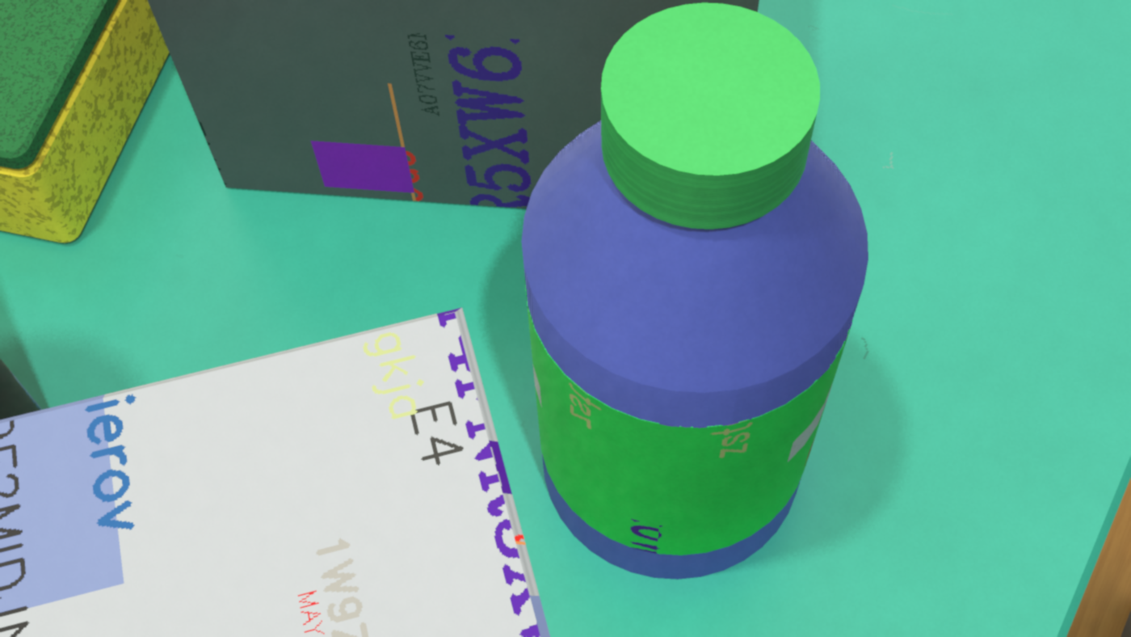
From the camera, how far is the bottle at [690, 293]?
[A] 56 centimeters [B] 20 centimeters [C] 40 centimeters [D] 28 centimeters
B
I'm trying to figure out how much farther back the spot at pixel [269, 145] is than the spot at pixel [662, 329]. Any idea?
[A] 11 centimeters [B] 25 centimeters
A
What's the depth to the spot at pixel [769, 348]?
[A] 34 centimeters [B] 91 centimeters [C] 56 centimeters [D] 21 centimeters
D
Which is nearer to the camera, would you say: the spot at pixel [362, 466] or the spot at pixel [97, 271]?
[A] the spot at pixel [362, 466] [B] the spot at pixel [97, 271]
A
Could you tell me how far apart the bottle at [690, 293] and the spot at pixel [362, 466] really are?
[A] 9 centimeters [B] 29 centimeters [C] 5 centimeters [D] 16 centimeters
A
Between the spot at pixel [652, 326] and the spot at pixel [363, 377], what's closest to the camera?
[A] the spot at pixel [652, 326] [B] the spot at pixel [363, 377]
B
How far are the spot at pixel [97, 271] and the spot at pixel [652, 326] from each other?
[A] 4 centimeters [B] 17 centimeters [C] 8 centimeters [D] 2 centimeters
B
